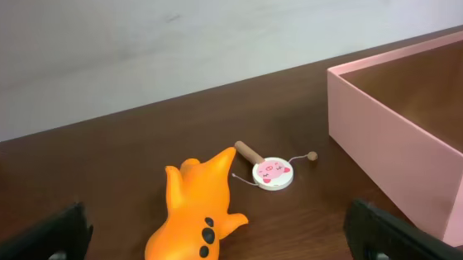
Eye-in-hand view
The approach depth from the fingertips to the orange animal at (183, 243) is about 7.6 centimeters.
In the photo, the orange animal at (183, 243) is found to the left of the gripper.
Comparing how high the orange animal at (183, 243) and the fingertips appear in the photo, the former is lower.
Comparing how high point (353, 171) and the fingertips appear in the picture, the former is higher.
